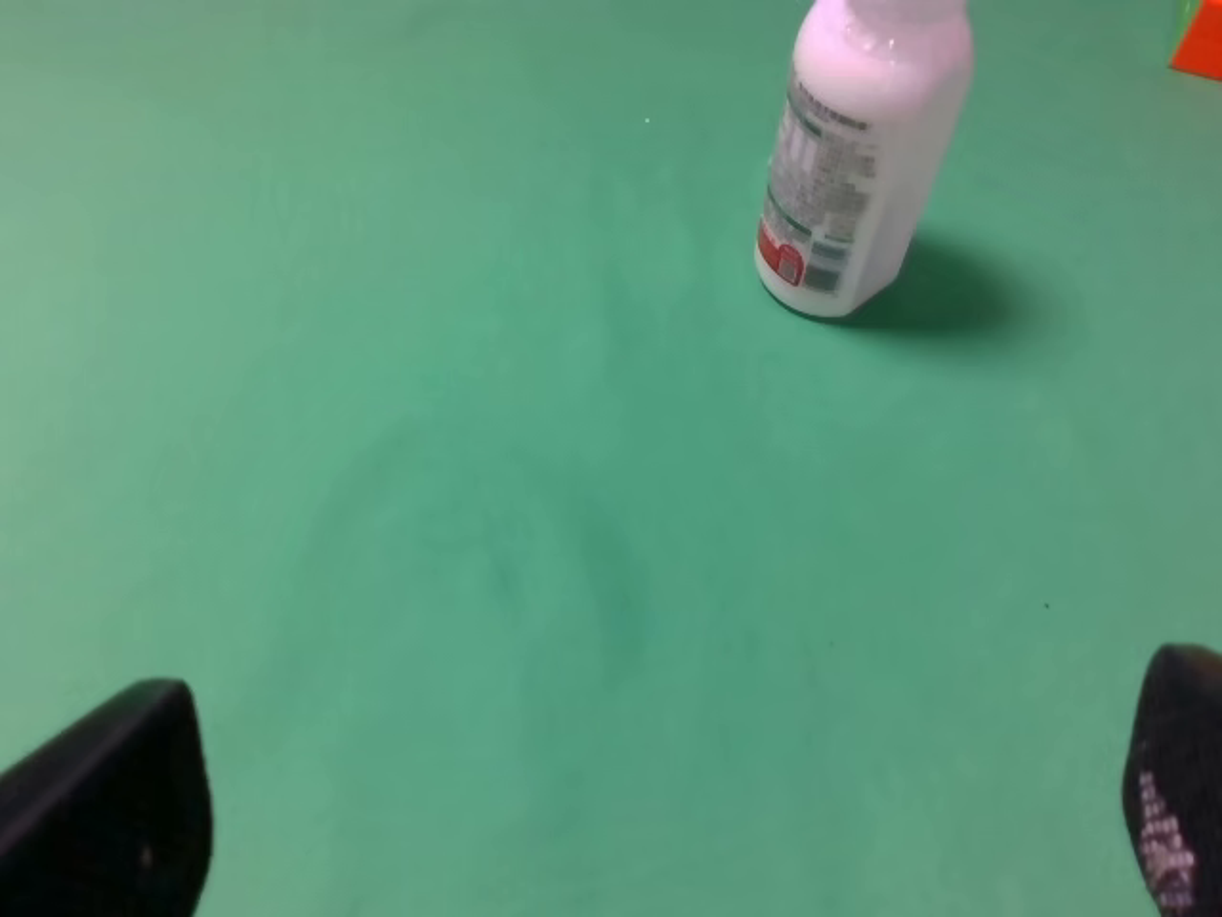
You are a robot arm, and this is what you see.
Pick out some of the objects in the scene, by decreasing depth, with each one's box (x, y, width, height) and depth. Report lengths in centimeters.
- orange box: [1172, 0, 50, 80], 53.2 cm
- white plastic bottle: [756, 0, 218, 319], 35.7 cm

